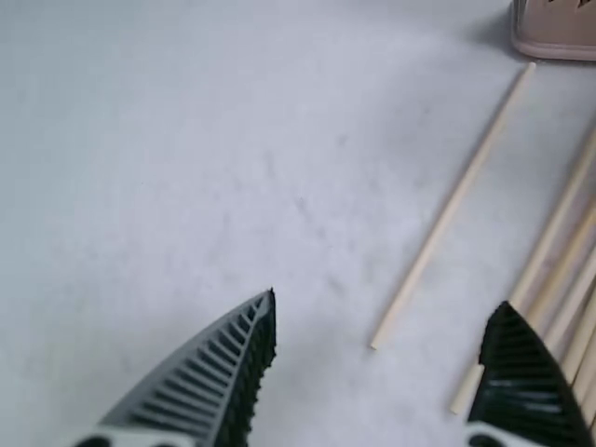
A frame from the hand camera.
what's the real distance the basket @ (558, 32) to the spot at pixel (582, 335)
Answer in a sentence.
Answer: It's about 17.7 centimeters.
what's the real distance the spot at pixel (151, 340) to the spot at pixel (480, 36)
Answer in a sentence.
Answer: It's about 27.4 centimeters.
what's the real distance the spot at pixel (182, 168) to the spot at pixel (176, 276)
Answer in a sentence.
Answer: It's about 7.8 centimeters.
